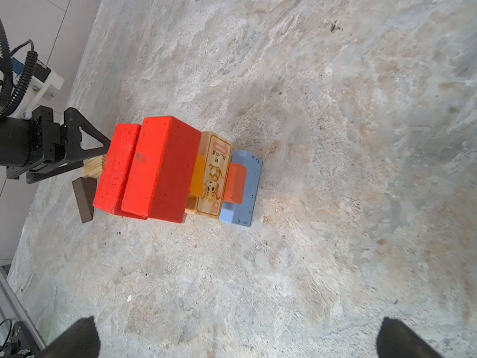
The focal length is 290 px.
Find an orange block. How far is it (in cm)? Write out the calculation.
Position in the image: (237, 184)
Edge pixels: (232, 203), (238, 164)
Span in the image = sqrt((238 - 232)^2 + (203 - 164)^2) = 39 px
Physical span ≈ 3.0 cm
Depth = focal length * physical span / span in the image = 290 * 3.0 / 39 = 22.3 cm
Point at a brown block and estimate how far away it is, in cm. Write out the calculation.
Position in the image: (83, 199)
Edge pixels: (80, 217), (85, 177)
Span in the image = sqrt((85 - 80)^2 + (217 - 177)^2) = 40 px
Physical span ≈ 6.0 cm
Depth = focal length * physical span / span in the image = 290 * 6.0 / 40 = 43.5 cm
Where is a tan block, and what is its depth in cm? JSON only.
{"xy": [214, 170], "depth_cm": 22.2}
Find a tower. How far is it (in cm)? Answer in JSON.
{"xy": [169, 170], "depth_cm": 17.8}
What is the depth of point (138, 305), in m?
0.329
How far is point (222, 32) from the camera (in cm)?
35.9
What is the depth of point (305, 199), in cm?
23.7
